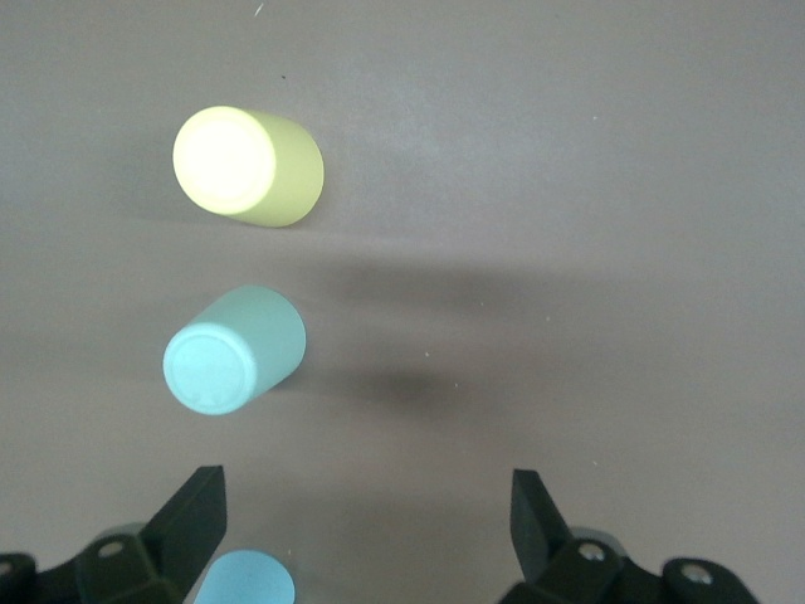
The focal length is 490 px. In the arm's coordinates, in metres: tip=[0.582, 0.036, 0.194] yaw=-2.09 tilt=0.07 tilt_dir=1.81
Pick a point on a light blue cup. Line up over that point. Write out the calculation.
Light blue cup: pixel (242, 346)
Spot straight below the gripper: (401, 341)
Offset right in the picture ~ -0.087 m
Offset up in the picture ~ 0.018 m
Picture right, in the arm's axes = (cos(yaw), sin(yaw)) = (cos(-2.09), sin(-2.09)) = (-0.496, -0.868)
Picture up, in the arm's axes = (-sin(yaw), cos(yaw)) = (0.868, -0.496)
Move = offset right * picture right + offset up * picture up = -0.087 * (-0.496, -0.868) + 0.018 * (0.868, -0.496) = (0.059, 0.067) m
Goal = tip + move = (0.582, 0.036) + (0.059, 0.067) = (0.641, 0.103) m
Distance to move = sqrt(0.059**2 + 0.067**2) = 0.089 m
Lined up before moving (within 0.02 m)? 0.089 >= 0.02, so no
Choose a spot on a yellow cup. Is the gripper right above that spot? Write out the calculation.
Yellow cup: pixel (249, 166)
Spot straight below the gripper: (401, 341)
Offset right in the picture ~ -0.075 m
Offset up in the picture ~ 0.117 m
Picture right, in the arm's axes = (cos(yaw), sin(yaw)) = (cos(-2.09), sin(-2.09)) = (-0.496, -0.868)
Picture up, in the arm's axes = (-sin(yaw), cos(yaw)) = (0.868, -0.496)
Move = offset right * picture right + offset up * picture up = -0.075 * (-0.496, -0.868) + 0.117 * (0.868, -0.496) = (0.139, 0.007) m
Goal = tip + move = (0.582, 0.036) + (0.139, 0.007) = (0.721, 0.043) m
Distance to move = sqrt(0.139**2 + 0.007**2) = 0.139 m
Lined up (within 0.02 m)? 0.139 >= 0.02, so no
